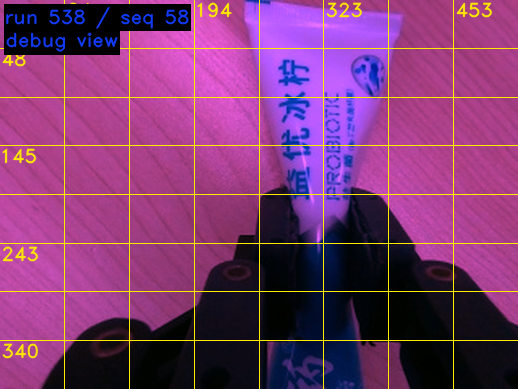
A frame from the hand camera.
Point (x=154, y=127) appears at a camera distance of 12 cm.
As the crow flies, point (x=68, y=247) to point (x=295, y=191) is 8 cm.
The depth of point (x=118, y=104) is 13 cm.
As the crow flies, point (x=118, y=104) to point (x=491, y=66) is 13 cm.
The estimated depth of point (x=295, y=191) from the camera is 9 cm.
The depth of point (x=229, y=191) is 12 cm.
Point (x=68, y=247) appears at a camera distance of 12 cm.
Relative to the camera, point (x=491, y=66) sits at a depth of 11 cm.
